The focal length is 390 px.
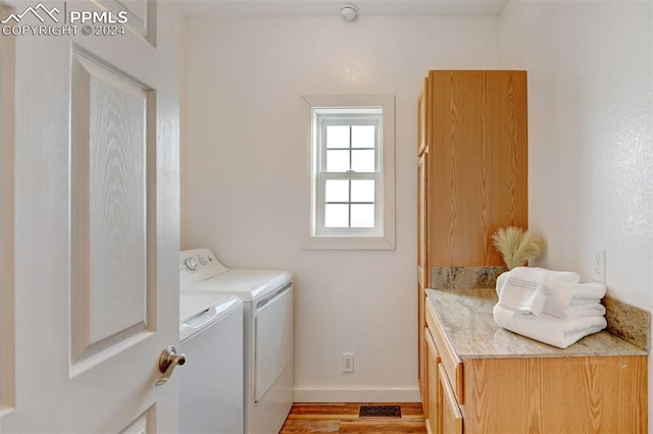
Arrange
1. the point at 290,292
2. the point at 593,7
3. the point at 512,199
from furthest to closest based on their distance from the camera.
the point at 290,292
the point at 512,199
the point at 593,7

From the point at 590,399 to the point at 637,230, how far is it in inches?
20.2

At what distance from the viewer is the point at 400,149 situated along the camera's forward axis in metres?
2.56

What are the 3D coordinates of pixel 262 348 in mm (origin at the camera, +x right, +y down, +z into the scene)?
(-310, 642, 1905)

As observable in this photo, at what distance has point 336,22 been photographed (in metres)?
2.58

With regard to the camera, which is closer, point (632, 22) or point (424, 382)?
point (632, 22)

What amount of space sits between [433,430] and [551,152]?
1.37 m

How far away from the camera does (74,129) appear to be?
65 centimetres

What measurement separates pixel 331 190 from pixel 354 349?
1.09 m

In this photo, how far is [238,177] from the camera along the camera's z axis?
2619mm

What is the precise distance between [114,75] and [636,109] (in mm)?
1405

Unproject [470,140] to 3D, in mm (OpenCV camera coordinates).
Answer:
(745, -397, 2021)

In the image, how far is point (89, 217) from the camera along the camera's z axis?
68 cm

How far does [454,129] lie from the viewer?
79.7 inches

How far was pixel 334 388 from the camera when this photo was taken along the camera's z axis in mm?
2574

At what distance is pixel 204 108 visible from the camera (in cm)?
263

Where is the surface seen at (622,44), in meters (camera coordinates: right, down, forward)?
(0.93, -0.55, 1.24)

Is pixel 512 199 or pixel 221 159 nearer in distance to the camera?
pixel 512 199

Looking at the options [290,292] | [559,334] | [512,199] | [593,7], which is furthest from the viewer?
[290,292]

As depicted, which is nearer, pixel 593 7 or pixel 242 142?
pixel 593 7

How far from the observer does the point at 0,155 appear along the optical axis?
1.70 ft

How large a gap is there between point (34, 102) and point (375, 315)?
229 centimetres

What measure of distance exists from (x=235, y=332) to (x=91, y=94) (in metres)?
1.16
